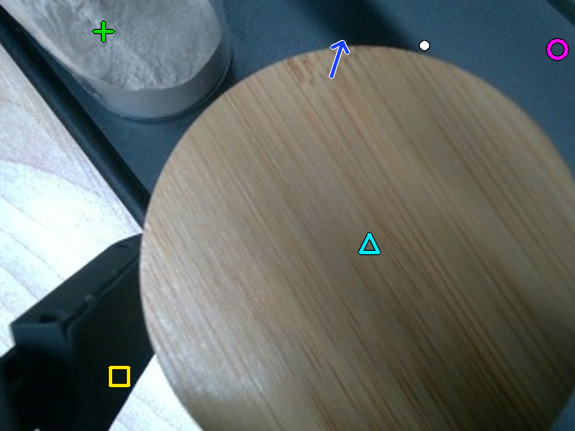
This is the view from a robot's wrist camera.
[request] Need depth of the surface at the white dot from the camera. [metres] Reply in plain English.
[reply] The picture puts the surface at the white dot at a depth of 0.160 m.
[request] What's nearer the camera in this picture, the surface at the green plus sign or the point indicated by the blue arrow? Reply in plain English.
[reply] Between the point indicated by the blue arrow and the surface at the green plus sign, the nearer to the camera turns out to be the surface at the green plus sign.
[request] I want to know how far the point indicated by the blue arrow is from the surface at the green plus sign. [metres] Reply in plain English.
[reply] The Euclidean distance from the point indicated by the blue arrow to the surface at the green plus sign measures 0.091 m.
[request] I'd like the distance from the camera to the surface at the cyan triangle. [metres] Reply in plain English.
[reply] As far as I can tell, the surface at the cyan triangle is 0.057 m from the camera.
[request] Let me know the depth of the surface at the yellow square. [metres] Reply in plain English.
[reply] In this image, the depth of the surface at the yellow square is roughly 0.072 m.
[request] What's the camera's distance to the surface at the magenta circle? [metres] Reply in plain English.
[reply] From the viewpoint of this photo, the surface at the magenta circle is 0.157 m away.
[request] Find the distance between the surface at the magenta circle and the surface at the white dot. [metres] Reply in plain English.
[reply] The vector from the surface at the magenta circle to the surface at the white dot has a length of 0.057 m.
